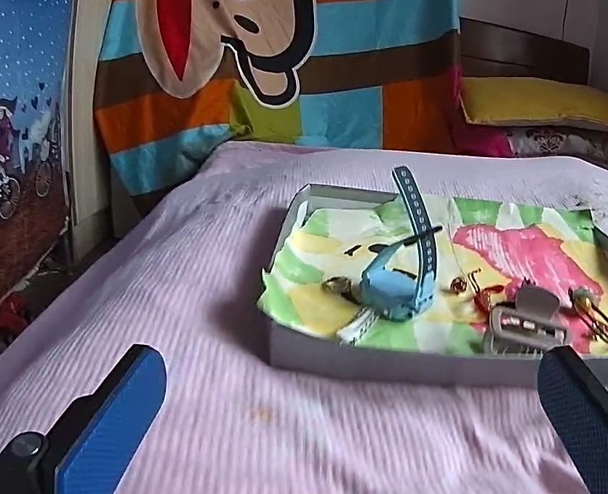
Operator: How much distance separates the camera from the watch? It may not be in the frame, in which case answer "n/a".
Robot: 32.9 centimetres.
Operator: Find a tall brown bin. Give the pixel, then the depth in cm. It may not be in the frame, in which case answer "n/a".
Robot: n/a
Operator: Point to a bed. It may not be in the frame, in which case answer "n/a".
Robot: (287, 443)
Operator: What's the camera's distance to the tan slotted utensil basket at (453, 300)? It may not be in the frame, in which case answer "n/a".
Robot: n/a
